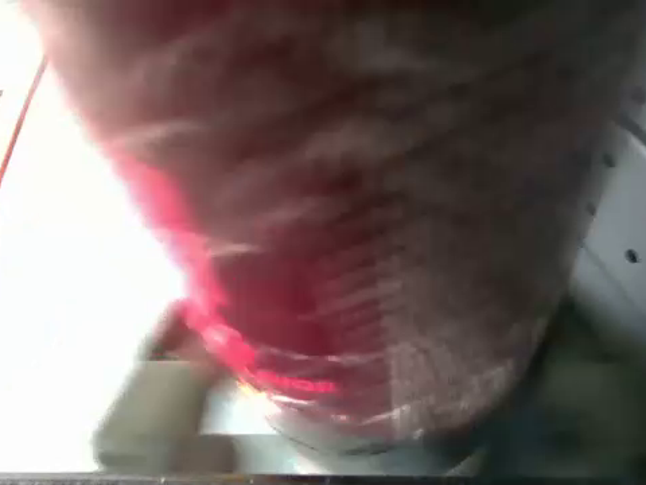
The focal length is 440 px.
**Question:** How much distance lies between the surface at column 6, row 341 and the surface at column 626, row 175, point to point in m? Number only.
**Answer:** 0.261

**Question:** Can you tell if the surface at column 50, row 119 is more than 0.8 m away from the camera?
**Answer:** no

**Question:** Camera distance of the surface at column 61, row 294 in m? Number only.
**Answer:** 0.226

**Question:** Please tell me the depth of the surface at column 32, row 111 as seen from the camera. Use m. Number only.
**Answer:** 0.348

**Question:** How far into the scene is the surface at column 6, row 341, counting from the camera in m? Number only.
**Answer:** 0.215

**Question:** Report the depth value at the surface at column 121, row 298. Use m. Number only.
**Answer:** 0.217

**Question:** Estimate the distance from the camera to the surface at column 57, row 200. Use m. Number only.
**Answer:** 0.274

